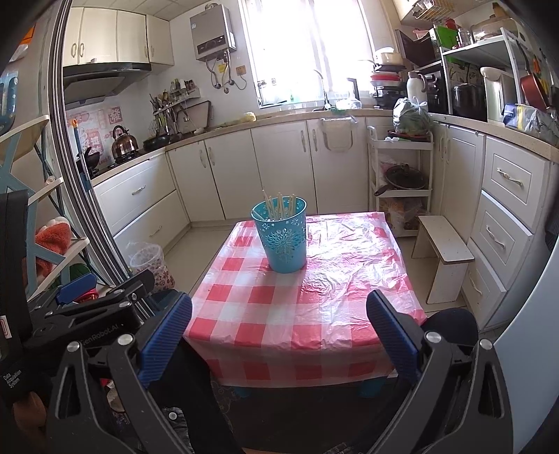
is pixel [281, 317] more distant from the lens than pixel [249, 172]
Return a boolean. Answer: false
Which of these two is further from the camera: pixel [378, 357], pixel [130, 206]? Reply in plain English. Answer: Pixel [130, 206] lies farther out.
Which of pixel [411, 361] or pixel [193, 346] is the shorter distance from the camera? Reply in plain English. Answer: It's pixel [411, 361].
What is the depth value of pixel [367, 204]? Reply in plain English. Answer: It's roughly 141.3 centimeters from the lens.
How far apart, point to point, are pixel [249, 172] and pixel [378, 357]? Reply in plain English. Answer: Looks like 138.1 centimeters.
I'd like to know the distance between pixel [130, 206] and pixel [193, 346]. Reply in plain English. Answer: ~119.4 centimeters
